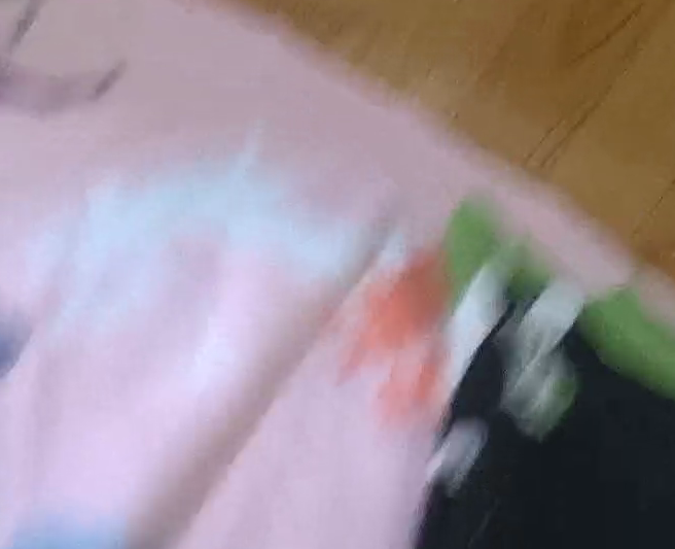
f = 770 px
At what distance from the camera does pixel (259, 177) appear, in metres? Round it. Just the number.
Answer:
0.37
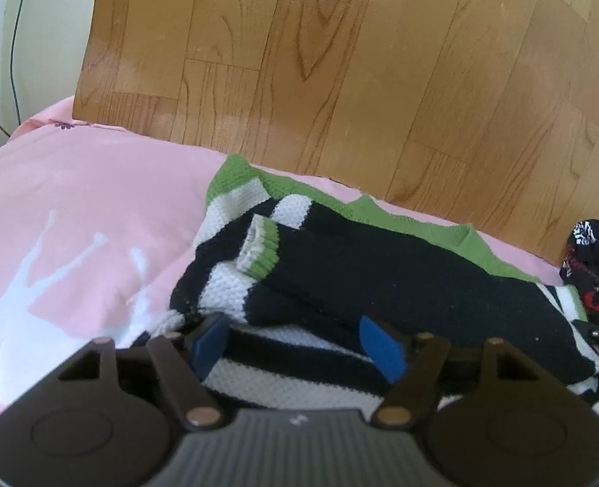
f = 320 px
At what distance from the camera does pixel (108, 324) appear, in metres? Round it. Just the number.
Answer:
0.14
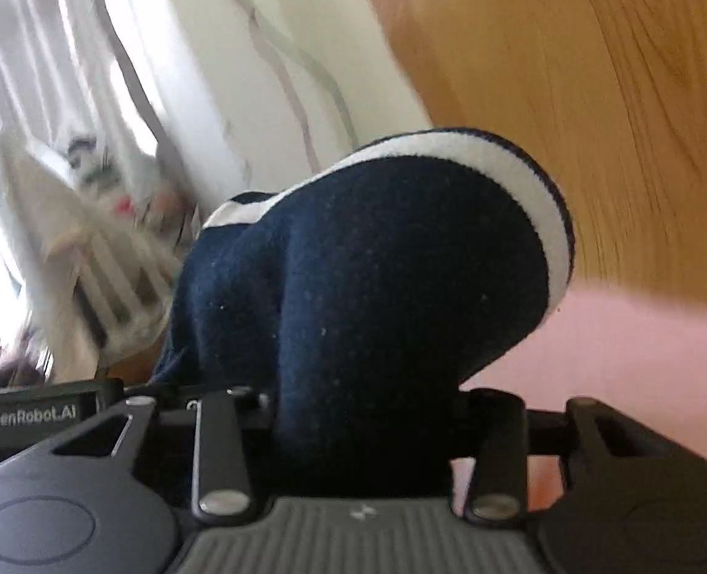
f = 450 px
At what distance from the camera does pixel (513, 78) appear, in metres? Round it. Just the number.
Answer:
0.34
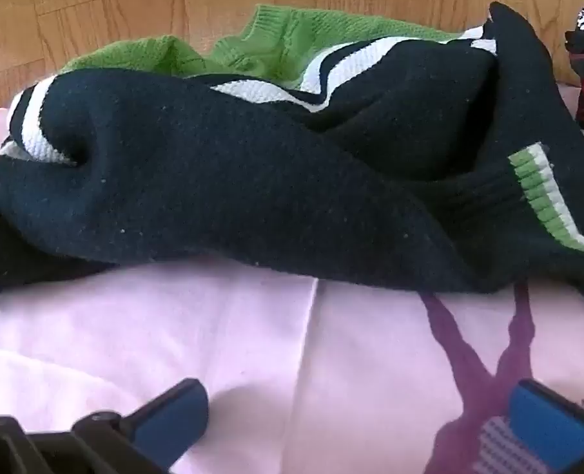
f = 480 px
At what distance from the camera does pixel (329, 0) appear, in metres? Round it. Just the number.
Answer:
0.38
